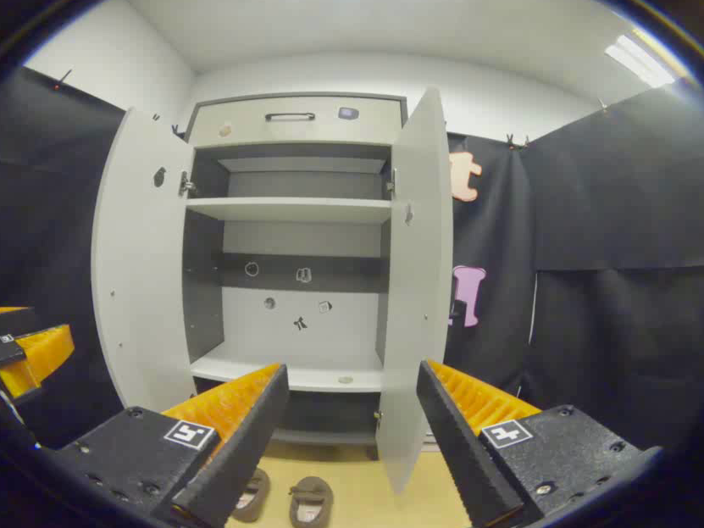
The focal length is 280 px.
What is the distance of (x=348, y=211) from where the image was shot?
2.048ft

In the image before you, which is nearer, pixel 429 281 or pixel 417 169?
pixel 429 281

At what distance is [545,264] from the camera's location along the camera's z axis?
3.272 feet

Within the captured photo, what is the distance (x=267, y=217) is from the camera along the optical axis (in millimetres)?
728

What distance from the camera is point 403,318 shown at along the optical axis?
0.45 m

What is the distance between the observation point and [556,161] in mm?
927

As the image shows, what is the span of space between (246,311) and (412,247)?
0.61m

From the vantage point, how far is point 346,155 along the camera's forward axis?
2.124 feet

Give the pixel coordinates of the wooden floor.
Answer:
(381, 498)

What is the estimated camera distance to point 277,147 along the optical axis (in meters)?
0.58

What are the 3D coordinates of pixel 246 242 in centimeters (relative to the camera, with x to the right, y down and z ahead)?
(-33.4, -7.5, 80.7)

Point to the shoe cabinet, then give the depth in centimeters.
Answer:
(291,228), 81.9 centimeters

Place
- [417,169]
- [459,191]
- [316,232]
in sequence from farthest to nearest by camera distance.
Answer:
[459,191] > [316,232] > [417,169]

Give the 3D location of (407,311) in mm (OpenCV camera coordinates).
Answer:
(91, 89, 433)

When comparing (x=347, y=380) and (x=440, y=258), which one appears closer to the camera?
(x=440, y=258)

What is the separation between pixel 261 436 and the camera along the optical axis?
0.294 ft

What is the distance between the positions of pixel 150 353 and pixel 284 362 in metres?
0.37

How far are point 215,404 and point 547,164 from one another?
4.887 feet

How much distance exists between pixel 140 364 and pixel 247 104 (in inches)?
27.75
